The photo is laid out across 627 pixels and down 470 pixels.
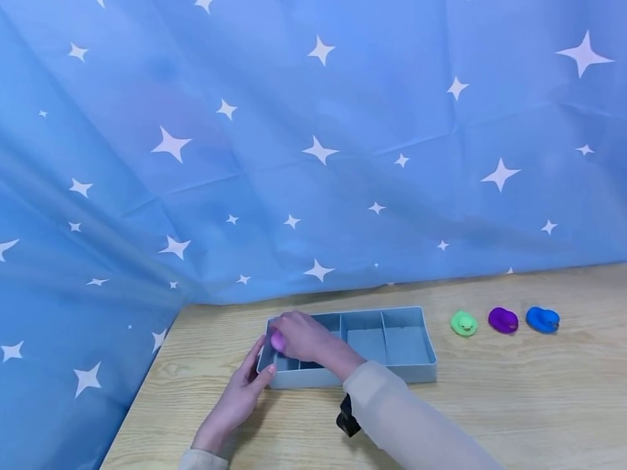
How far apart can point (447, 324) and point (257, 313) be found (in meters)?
0.402

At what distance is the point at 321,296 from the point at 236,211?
300 millimetres

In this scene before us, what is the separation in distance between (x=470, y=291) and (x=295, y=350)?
389 millimetres

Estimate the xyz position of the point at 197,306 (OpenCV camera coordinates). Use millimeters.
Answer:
(-279, 192, 751)

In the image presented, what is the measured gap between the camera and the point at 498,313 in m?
0.548

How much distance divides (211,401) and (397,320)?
1.199ft

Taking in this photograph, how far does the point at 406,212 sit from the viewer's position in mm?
566

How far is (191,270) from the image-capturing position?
0.608 m

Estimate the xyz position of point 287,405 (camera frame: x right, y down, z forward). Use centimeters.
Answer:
(-4.3, 31.6, 51.8)

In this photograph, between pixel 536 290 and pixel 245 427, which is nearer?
pixel 245 427

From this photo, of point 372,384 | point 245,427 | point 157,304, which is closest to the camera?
point 372,384

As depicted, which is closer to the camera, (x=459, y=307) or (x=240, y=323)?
(x=459, y=307)

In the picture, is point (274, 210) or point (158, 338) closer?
point (274, 210)

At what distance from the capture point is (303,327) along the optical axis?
0.493 m

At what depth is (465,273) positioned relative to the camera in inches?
25.09

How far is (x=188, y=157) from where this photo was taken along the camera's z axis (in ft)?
1.675

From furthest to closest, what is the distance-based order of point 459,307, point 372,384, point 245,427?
1. point 459,307
2. point 245,427
3. point 372,384

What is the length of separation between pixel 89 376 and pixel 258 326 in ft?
0.964

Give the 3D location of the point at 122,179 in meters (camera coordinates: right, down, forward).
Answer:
(-0.308, -0.099, 0.507)

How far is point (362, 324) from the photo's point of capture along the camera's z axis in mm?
593

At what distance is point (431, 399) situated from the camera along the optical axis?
0.481 m

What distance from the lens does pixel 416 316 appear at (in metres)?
0.582

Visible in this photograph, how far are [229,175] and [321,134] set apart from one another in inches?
7.04
